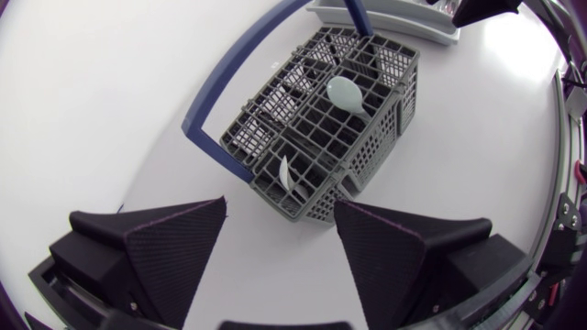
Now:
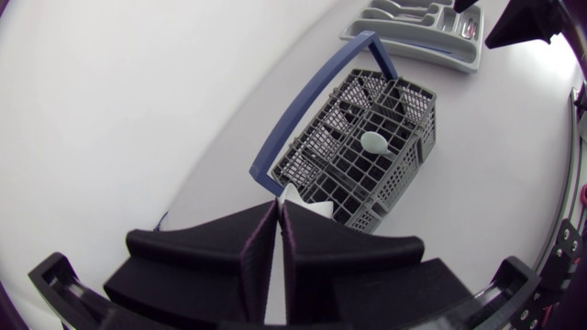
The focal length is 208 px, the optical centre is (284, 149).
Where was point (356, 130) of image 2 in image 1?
[322, 87]
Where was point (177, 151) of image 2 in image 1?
[130, 132]
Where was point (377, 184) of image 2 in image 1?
[349, 150]
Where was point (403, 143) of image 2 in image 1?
[380, 101]
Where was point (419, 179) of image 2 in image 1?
[397, 153]
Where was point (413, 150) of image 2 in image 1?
[392, 114]
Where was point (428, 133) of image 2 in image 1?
[409, 99]
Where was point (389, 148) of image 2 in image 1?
[363, 106]
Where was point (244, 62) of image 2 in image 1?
[204, 35]
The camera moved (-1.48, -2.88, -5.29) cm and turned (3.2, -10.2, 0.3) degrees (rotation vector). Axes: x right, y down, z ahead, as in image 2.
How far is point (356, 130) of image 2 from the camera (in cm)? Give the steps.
In image 1: (322, 87)
Lens distortion: small
Corrected for the turn = (322, 87) rotated by (-3.2, 10.2, -0.3) degrees = (361, 96)
Disparity in y = 96 − 130 = -34 px
Pixels from centre = 96 − 149 = -53 px
Depth = (focal length × move down − pixels from centre × move ahead) ÷ disparity = (208 × (-2.88) − (-53) × (-5.29)) ÷ (-34) = (-599.04 − 280.37) ÷ (-34) = -879.41 ÷ (-34) = 25.9 cm
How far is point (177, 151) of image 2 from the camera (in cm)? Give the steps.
In image 1: (130, 132)
Lens distortion: too large to triangulate
Estimated depth ≈ 68.0 cm
